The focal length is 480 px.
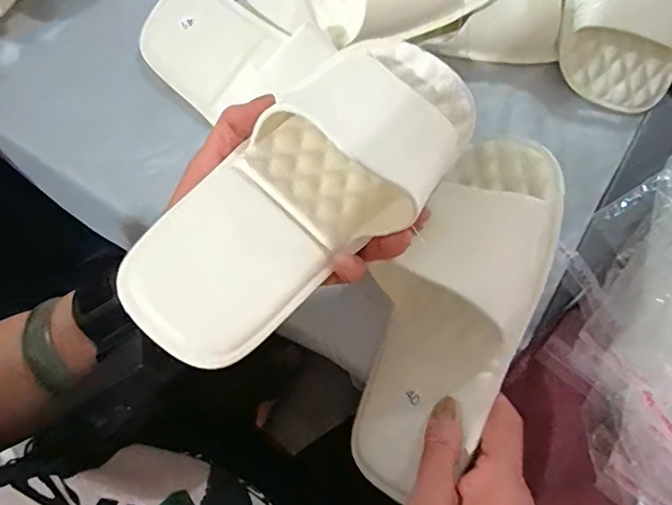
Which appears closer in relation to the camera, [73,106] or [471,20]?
[471,20]

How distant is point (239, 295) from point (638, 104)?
35.9cm

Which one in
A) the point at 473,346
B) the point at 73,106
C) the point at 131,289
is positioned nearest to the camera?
the point at 131,289

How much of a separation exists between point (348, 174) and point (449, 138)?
6.3 centimetres

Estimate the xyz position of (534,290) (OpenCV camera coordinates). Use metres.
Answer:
(0.114, 0.022, 0.277)

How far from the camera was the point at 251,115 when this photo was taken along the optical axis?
270 mm

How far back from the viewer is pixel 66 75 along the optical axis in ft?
1.40

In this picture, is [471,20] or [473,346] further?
[471,20]

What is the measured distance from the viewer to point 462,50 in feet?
1.32

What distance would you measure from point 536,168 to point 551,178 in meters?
0.01

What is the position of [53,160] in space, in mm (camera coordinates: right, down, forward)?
(-260, -85, 446)

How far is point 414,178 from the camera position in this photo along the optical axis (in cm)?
25.8

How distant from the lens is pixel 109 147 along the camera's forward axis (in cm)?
46.6

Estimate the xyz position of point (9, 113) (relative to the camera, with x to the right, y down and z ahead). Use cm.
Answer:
(-27.9, -11.8, 41.4)

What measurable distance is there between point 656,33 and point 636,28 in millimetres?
15

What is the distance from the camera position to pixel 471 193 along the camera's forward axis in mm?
306

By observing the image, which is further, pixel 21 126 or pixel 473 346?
pixel 21 126

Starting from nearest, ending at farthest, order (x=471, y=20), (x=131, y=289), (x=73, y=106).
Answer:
(x=131, y=289) → (x=471, y=20) → (x=73, y=106)

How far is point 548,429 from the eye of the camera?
0.32 meters

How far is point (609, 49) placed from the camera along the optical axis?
0.39 metres

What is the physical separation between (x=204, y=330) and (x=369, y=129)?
134 mm

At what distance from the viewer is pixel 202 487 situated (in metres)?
0.31

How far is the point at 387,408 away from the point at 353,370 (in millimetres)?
44
